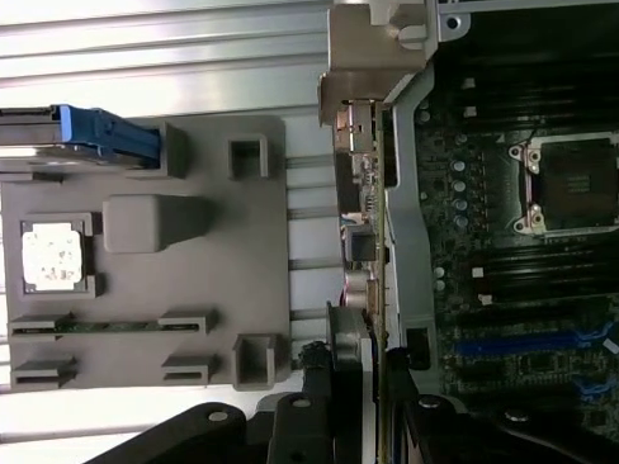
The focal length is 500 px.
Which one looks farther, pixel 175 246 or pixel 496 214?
pixel 175 246

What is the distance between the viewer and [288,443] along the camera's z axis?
0.300 ft

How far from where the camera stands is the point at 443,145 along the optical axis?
36.5cm

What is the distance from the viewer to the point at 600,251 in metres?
0.37

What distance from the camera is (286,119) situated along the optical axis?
38.4cm

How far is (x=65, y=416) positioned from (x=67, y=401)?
0.042ft

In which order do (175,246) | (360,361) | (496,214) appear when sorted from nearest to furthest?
(360,361) → (496,214) → (175,246)

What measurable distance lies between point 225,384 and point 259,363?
38 millimetres

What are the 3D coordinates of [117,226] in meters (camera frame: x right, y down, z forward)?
(-0.094, -0.003, 0.247)

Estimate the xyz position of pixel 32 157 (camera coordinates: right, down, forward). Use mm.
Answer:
(-138, -37, 250)

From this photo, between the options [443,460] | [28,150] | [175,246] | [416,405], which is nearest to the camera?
[443,460]

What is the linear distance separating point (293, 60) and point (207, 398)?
27.4 centimetres

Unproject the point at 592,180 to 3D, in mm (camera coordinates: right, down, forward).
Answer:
(212, -38, 363)

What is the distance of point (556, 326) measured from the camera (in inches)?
14.62

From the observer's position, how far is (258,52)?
38.0 cm

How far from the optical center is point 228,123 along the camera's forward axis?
382 millimetres

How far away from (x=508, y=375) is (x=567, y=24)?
0.827 ft

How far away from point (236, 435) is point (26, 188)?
35.6 cm

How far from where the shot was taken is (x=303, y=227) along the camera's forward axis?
39.1 centimetres

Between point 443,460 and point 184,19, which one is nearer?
point 443,460

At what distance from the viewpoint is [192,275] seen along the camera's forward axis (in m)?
0.39

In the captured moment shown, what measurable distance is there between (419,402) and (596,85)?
0.34 metres
